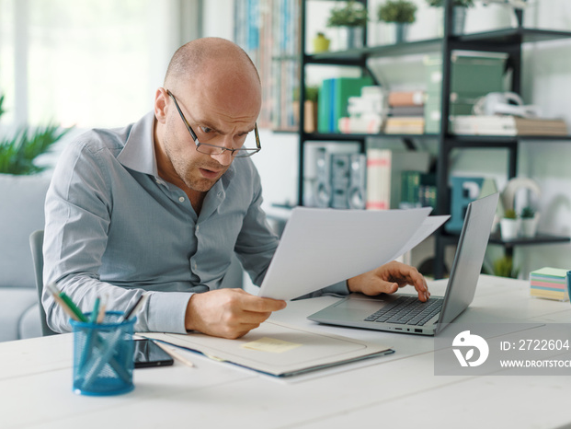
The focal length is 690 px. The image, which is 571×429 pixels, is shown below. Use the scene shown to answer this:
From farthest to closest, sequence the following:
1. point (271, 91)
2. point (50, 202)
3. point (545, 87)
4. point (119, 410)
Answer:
1. point (271, 91)
2. point (545, 87)
3. point (50, 202)
4. point (119, 410)

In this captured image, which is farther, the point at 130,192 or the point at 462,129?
the point at 462,129

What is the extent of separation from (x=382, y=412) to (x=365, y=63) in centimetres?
289

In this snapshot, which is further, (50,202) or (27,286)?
(27,286)

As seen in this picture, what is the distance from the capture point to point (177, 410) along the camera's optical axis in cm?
81

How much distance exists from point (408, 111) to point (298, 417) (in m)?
2.32

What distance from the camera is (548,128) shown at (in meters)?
2.50

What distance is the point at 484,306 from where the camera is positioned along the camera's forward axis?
4.67 feet

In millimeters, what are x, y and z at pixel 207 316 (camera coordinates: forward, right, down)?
(1091, -123, 160)

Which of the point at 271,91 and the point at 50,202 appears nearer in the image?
the point at 50,202

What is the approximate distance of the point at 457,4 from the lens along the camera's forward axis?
2688 millimetres

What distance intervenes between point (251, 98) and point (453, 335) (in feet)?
1.95

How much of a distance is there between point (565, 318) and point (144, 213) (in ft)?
2.85

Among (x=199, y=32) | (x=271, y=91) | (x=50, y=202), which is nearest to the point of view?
(x=50, y=202)

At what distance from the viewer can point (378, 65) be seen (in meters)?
3.49

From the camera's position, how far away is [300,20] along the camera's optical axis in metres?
3.39

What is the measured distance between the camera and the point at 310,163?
3505 millimetres

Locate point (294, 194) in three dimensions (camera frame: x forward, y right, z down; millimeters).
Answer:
(4086, 54, -116)

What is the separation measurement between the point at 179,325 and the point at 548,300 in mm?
825

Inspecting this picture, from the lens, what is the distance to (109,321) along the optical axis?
897 mm

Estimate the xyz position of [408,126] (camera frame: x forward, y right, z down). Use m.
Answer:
(2.93, 0.52, -0.37)

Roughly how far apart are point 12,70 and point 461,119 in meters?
3.07

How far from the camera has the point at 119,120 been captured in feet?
15.8
